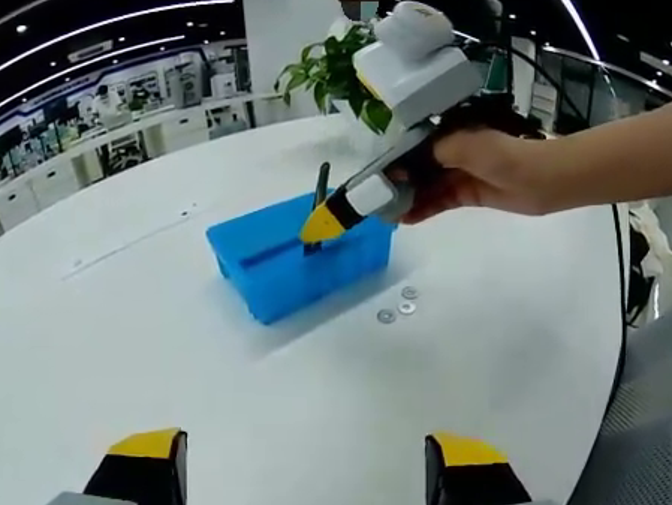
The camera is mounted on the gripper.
| farther-by the washers at pixel <404, 307> vs the surface at <536, 399> | 9 cm |
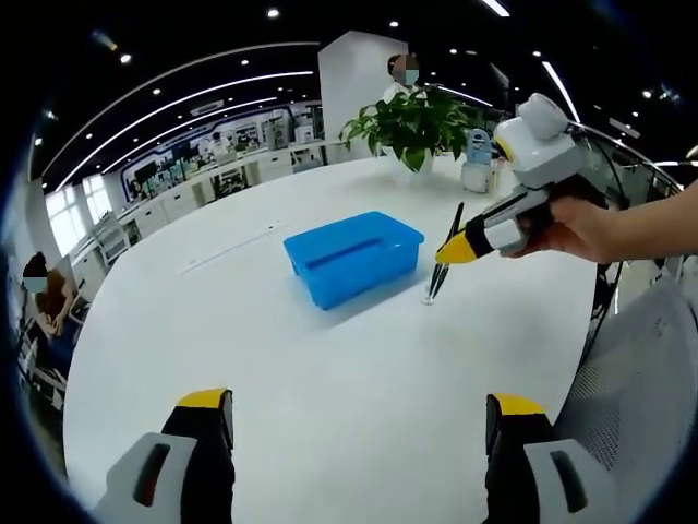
| farther-by the bright open-plan office at pixel <219, 143> vs the surface at <292, 137> | 84 cm |
